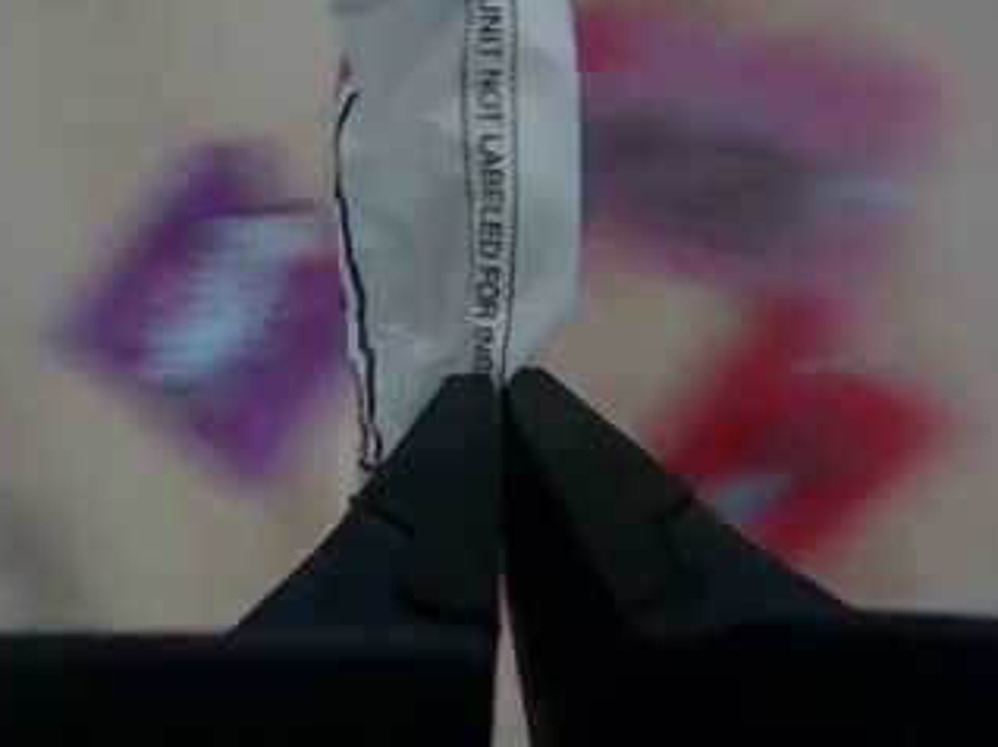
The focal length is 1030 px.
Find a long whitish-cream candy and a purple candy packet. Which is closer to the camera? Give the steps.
Long whitish-cream candy: pixel (459, 95), depth ≈ 10.6 cm
Purple candy packet: pixel (208, 318), depth ≈ 27.5 cm
Depths: 10.6 < 27.5
Closer: long whitish-cream candy
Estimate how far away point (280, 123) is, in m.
0.271
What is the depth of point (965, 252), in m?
0.250
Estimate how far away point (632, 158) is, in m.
0.256
